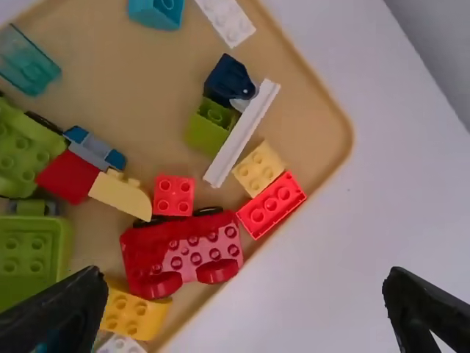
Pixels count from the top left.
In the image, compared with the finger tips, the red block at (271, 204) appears higher.
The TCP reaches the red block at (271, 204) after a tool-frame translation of 0.027 m to the right, 0.064 m down and 0.156 m forward.
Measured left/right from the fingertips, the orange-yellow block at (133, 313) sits 0.087 m to the left.
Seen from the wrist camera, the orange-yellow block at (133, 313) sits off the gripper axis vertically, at 0.123 m down.
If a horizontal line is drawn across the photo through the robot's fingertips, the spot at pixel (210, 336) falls below it.
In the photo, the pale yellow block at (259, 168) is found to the right of the gripper.
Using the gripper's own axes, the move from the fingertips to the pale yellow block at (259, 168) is 0.015 m to the right, 0.030 m down and 0.160 m forward.
